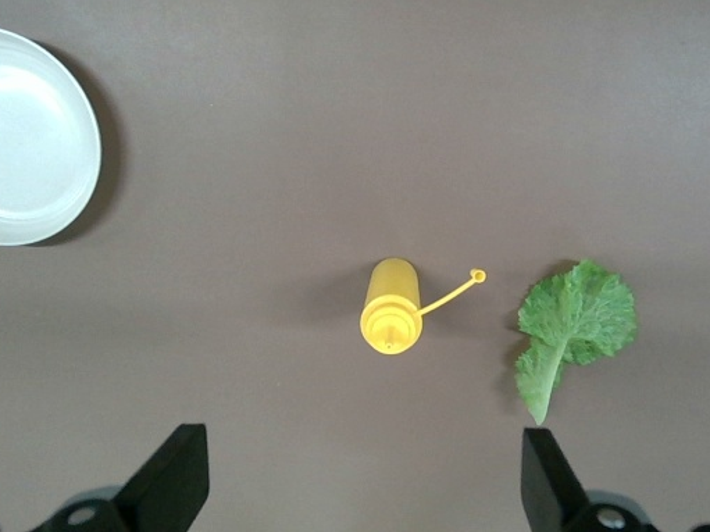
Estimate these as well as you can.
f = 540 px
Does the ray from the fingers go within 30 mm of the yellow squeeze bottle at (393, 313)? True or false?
true

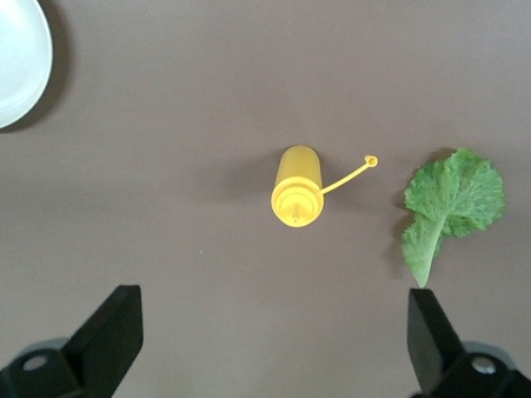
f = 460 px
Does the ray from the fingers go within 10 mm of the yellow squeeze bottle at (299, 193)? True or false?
false

